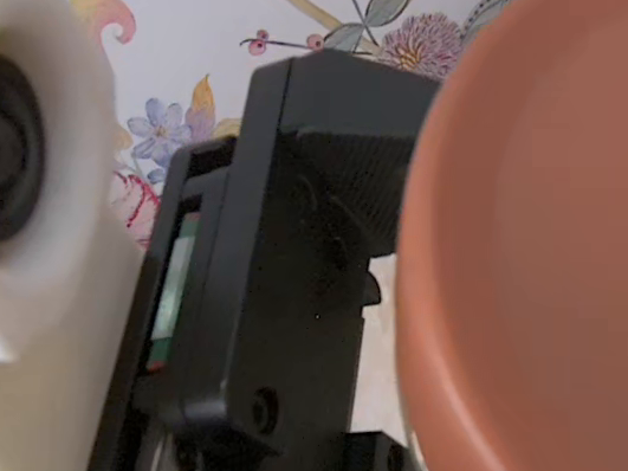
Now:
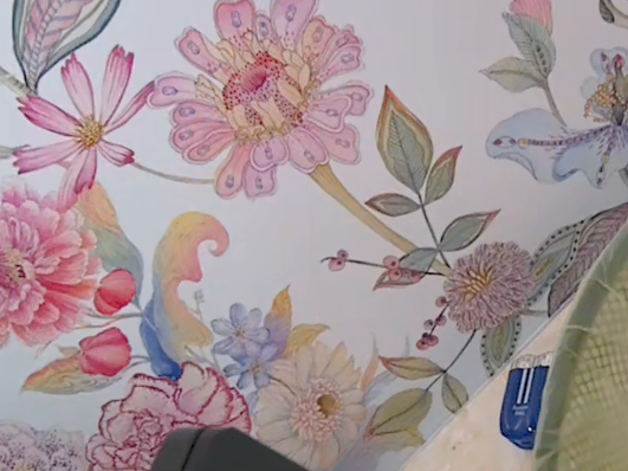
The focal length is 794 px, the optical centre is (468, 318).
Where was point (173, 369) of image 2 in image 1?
hidden
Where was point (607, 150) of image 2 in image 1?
out of view
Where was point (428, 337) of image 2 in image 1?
hidden
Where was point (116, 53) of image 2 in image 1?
out of view
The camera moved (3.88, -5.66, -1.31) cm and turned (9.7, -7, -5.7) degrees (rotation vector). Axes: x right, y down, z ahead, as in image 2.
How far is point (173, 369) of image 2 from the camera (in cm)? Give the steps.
Match in image 1: hidden, so can't triangulate
Depth by eye ≈ 66.2 cm
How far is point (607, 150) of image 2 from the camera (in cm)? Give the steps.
Match in image 1: out of view, so can't triangulate
Depth by eye ≈ 69.5 cm
